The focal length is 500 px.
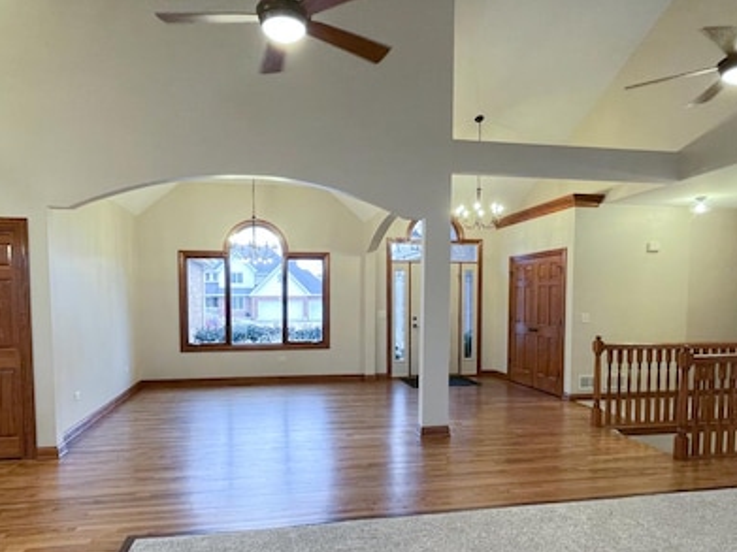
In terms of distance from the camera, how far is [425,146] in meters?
5.09

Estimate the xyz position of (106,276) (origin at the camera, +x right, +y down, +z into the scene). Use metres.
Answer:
(-3.34, 0.03, 6.30)

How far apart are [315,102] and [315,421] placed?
11.3 feet

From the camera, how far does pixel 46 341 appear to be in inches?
173

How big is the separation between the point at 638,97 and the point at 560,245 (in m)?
2.11

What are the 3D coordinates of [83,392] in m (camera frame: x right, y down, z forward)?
(-3.11, 1.29, 5.27)

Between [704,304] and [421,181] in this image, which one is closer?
[421,181]

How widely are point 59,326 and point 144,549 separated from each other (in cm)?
269

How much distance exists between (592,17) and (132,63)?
472 cm

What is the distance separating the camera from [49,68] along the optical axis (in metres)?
4.41

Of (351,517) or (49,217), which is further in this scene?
(49,217)

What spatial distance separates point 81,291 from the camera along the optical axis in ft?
17.5

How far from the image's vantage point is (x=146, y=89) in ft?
14.9

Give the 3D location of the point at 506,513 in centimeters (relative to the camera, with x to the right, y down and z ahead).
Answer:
(92, 161, 324)

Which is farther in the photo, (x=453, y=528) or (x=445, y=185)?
(x=445, y=185)

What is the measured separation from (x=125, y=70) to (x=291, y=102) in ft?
4.74

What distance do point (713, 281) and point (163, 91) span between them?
25.2ft

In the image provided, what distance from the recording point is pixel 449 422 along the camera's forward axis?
563cm

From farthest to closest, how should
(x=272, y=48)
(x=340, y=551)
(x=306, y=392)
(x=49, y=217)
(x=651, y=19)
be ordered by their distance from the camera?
1. (x=306, y=392)
2. (x=651, y=19)
3. (x=49, y=217)
4. (x=272, y=48)
5. (x=340, y=551)

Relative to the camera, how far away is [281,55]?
3.34 m

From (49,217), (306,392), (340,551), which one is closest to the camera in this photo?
(340,551)

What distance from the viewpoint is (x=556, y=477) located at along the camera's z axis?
395 cm

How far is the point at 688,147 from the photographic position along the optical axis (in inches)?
231
